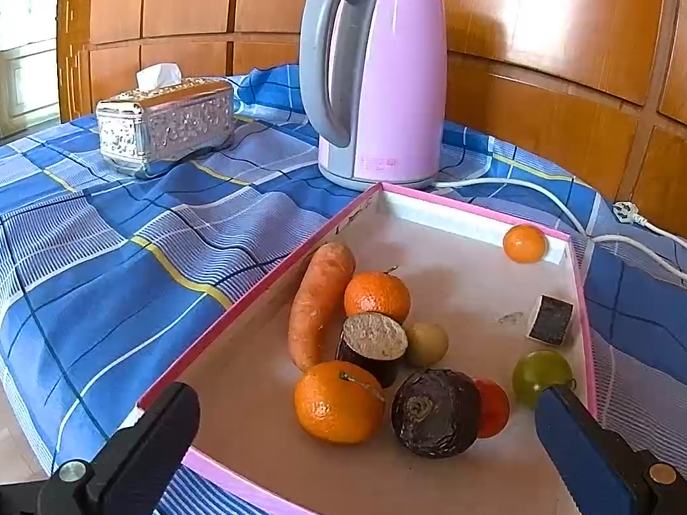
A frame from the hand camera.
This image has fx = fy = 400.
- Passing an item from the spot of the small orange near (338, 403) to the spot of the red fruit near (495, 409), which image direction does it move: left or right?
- Right
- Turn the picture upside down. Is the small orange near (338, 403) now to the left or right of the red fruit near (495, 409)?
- Right
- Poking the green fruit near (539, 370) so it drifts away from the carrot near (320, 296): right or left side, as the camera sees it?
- Left
